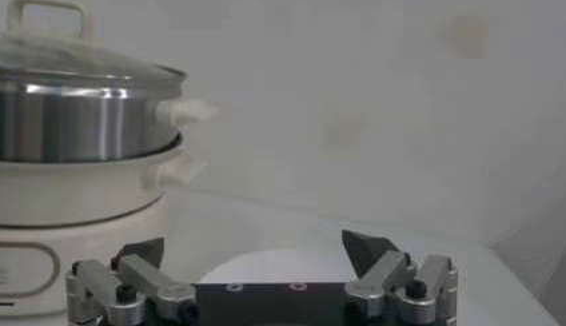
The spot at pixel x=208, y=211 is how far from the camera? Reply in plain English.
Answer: Depth: 68.0 centimeters.
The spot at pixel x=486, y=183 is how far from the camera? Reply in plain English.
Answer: Depth: 72.6 centimeters.
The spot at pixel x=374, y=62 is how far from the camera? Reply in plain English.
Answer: Depth: 69.5 centimeters.
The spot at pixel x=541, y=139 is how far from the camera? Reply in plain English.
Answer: Depth: 70.6 centimeters.
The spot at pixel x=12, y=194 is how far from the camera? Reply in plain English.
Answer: Depth: 33.8 centimeters.
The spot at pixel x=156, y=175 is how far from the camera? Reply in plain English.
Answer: Depth: 40.7 centimeters.
